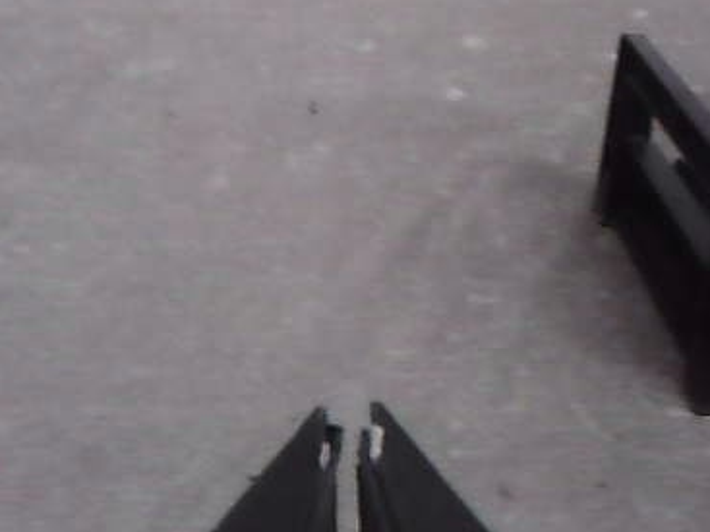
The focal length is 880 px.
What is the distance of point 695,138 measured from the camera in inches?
10.85

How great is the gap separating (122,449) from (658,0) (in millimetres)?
469

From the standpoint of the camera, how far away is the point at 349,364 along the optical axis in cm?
30.7

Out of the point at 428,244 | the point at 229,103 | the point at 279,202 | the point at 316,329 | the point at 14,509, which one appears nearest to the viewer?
the point at 14,509

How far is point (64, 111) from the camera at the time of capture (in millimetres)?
474

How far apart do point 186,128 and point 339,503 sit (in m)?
0.37

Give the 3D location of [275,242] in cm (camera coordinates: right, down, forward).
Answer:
(-3.3, -1.0, 36.9)

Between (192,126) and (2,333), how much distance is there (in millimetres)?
169

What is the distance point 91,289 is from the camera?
347mm

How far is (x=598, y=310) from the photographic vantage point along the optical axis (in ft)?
1.07

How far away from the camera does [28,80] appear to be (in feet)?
1.67

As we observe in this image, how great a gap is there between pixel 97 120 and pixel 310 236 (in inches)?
6.46

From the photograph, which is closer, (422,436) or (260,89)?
(422,436)

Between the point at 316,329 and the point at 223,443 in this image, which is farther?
the point at 316,329

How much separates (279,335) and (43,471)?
0.09 meters

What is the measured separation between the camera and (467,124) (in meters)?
0.45

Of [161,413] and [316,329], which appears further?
[316,329]

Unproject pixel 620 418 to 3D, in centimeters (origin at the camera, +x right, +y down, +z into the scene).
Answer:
(8.4, 4.8, 28.4)

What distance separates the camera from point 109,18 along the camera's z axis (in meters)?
0.59

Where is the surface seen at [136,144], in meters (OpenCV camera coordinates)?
(-0.111, -0.062, 0.442)

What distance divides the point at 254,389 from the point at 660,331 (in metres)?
0.14

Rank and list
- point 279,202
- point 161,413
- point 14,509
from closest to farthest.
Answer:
point 14,509 < point 161,413 < point 279,202

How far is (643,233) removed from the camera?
1.108 feet
